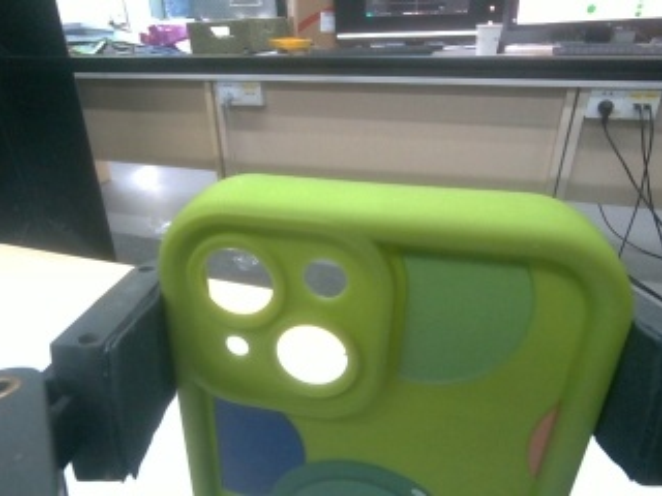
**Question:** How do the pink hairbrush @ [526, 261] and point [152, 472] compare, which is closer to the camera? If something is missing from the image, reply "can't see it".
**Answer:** can't see it

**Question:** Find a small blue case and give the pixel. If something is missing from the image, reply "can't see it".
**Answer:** can't see it

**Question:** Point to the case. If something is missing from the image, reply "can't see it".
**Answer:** [398, 342]

